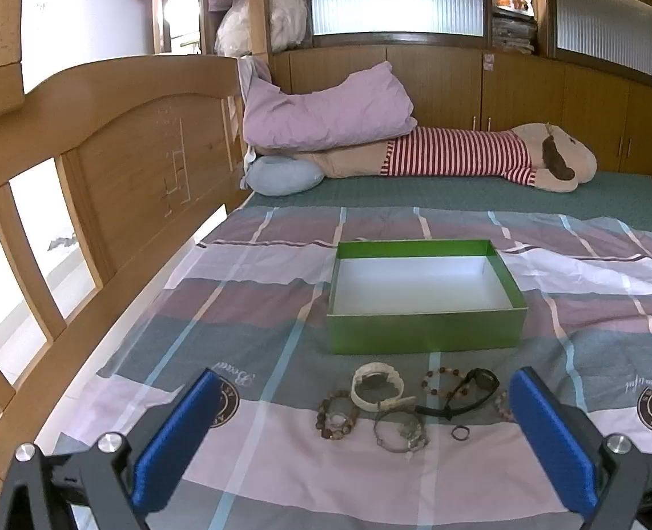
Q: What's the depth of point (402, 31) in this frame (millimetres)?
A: Approximately 1166mm.
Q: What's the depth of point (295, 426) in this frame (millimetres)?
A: Roughly 383mm from the viewpoint.
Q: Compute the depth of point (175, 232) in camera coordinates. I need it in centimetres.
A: I'd estimate 73.4cm.
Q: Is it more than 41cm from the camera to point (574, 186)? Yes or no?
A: yes
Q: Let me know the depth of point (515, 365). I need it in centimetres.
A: 41.6cm or so.
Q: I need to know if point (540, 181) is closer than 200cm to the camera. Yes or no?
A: yes
